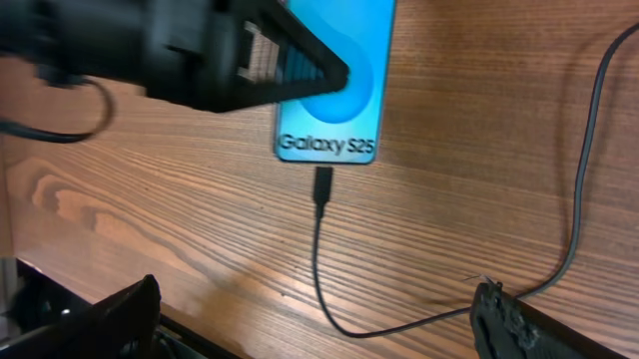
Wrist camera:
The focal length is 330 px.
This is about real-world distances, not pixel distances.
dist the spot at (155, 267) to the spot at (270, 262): 20.9 cm
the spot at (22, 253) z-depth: 67.3 cm
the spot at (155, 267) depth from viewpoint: 46.2 cm
